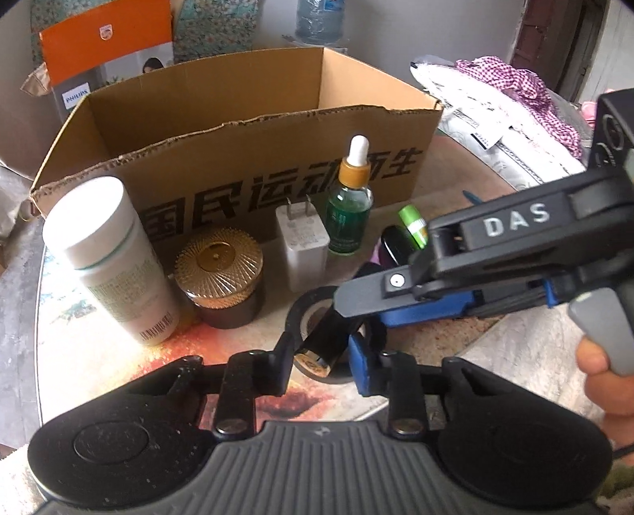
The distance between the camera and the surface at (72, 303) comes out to 7.7 inches.
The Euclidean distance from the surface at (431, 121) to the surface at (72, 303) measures 13.8 inches.
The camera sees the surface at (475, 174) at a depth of 14.5 inches.
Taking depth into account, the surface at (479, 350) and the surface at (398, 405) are 7.9 inches apart.
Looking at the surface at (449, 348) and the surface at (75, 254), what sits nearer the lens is the surface at (75, 254).
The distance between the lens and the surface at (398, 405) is 2.6 inches.
